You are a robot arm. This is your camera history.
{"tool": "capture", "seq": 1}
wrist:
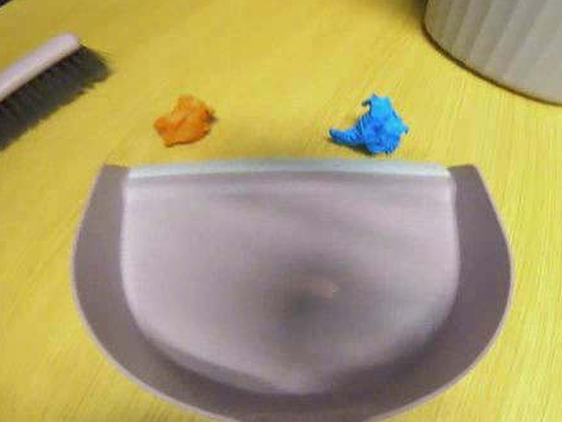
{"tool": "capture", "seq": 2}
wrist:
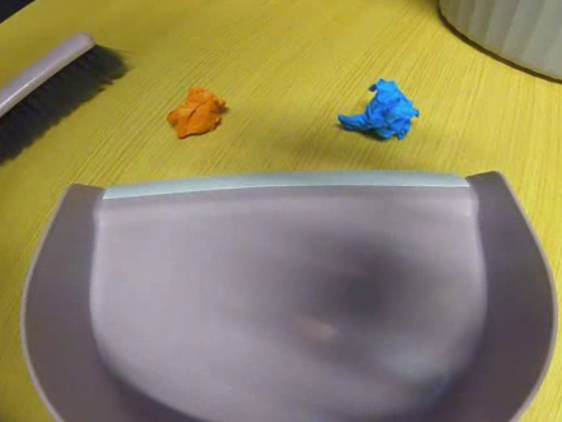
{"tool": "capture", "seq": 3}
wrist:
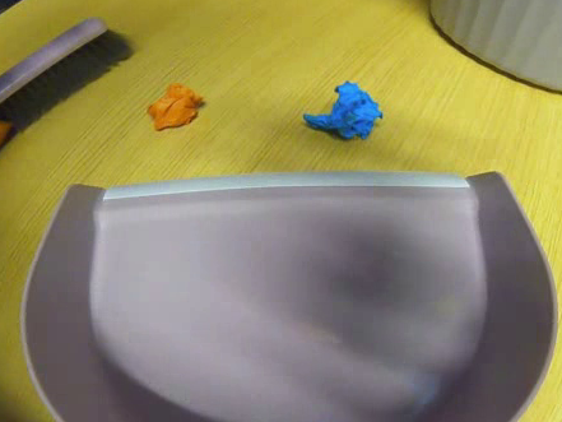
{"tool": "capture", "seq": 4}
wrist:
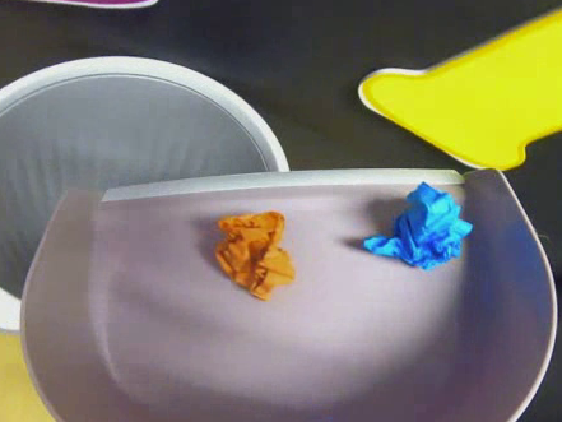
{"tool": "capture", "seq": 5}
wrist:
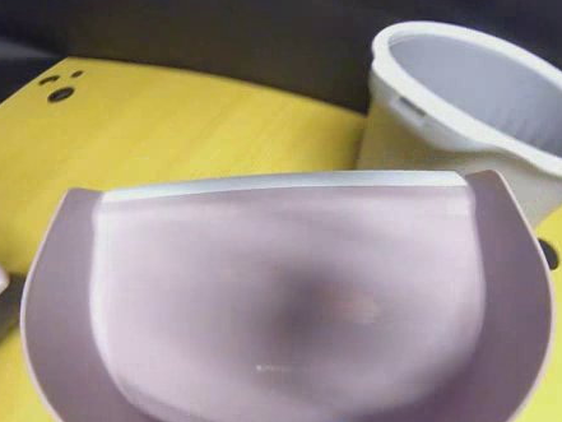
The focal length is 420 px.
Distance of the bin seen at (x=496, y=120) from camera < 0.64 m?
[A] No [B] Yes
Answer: [B] Yes
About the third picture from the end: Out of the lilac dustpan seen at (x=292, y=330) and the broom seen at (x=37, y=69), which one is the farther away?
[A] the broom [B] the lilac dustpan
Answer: [A] the broom
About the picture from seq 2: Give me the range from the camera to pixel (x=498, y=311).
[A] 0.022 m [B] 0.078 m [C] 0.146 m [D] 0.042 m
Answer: [C] 0.146 m
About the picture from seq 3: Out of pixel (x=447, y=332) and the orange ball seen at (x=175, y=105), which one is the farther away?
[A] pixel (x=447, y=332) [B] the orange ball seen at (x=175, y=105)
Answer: [B] the orange ball seen at (x=175, y=105)
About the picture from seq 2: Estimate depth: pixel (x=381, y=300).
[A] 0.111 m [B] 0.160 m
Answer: [B] 0.160 m
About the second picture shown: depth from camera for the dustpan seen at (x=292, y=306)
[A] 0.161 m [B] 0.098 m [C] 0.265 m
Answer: [A] 0.161 m
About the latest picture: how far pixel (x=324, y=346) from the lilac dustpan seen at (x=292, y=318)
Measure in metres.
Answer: 0.018 m.
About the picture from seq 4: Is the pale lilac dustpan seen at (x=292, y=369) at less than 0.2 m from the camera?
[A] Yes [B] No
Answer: [A] Yes
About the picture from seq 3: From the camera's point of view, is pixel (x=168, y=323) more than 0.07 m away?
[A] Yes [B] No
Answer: [A] Yes
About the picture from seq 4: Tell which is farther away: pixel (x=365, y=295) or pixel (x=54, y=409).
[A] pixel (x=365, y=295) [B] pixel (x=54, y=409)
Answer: [A] pixel (x=365, y=295)
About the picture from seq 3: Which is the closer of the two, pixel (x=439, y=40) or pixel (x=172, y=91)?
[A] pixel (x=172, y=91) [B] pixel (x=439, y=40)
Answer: [A] pixel (x=172, y=91)
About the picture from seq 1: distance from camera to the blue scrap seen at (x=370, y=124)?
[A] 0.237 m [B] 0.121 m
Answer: [A] 0.237 m
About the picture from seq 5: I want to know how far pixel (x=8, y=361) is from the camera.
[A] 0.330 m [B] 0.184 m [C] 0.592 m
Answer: [A] 0.330 m
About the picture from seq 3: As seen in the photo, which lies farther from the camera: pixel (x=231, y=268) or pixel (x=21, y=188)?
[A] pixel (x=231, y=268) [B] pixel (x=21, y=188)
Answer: [B] pixel (x=21, y=188)
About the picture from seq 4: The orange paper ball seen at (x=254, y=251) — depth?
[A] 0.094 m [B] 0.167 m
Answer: [B] 0.167 m
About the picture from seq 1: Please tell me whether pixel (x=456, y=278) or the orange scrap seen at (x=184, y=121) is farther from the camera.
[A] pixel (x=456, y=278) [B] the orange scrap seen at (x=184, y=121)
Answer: [B] the orange scrap seen at (x=184, y=121)
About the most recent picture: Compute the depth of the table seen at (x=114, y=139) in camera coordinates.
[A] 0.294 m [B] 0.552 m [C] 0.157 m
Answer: [B] 0.552 m
